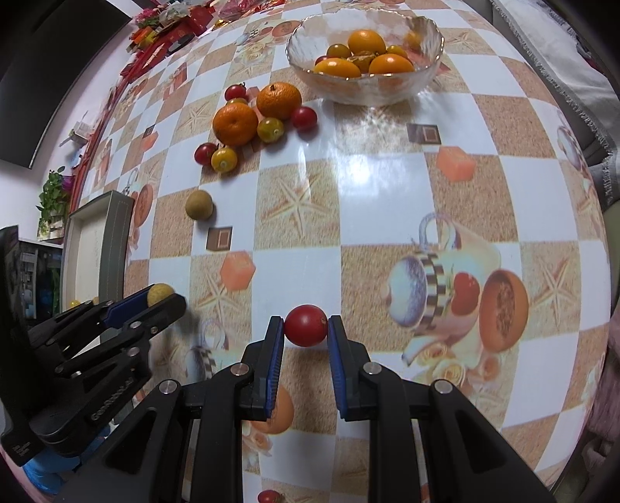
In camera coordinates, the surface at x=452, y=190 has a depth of 131 mm.
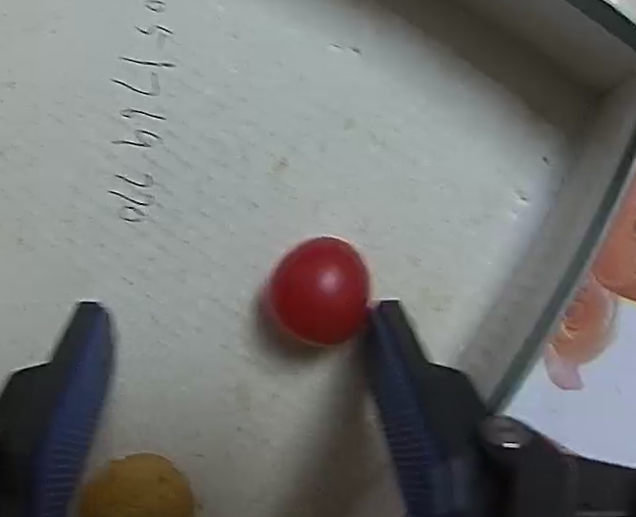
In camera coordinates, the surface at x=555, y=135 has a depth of 132 mm.
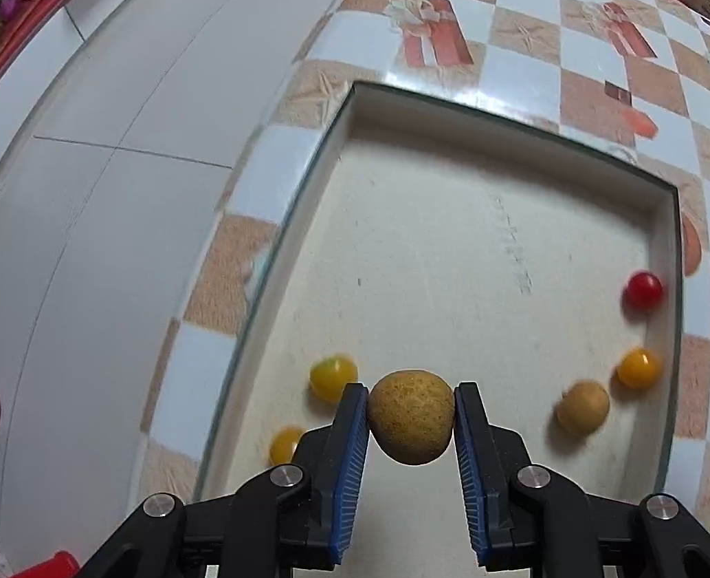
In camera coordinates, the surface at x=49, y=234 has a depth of 909 mm.
